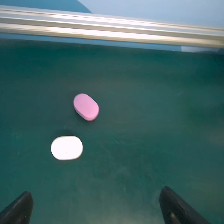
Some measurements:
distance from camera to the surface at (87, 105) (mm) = 268
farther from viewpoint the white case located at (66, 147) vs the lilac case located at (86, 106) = lilac case
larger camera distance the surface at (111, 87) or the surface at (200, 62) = surface at (200, 62)
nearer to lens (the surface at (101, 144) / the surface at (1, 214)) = surface at (1, 214)
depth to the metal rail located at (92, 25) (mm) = 288
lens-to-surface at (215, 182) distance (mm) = 306
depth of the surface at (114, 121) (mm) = 300
